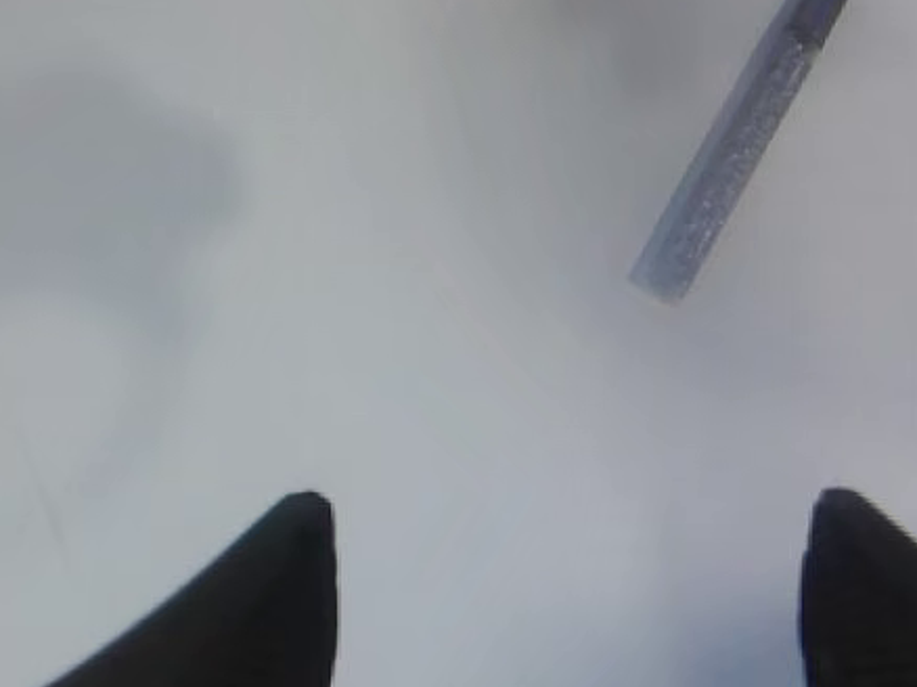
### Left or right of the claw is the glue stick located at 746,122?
Right.

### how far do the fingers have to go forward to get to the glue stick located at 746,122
I'd say 23.5 centimeters.

